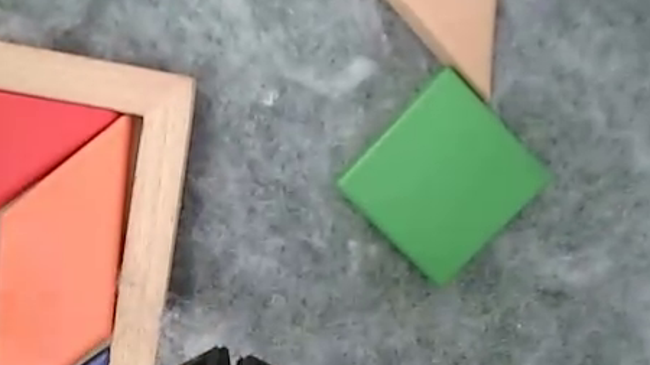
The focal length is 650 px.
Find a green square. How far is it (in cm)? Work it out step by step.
Position in the image: (448, 175)
Endpoints: (386, 235), (500, 120)
Apparent span = sqrt((500 - 386)^2 + (235 - 120)^2) = 162 px
Actual span: about 3.6 cm
Distance from the camera = focal length * actual span / apparent span = 650 * 3.6 / 162 = 14.4 cm
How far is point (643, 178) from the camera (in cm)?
15.9
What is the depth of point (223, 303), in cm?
15.8
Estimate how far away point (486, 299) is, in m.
0.162
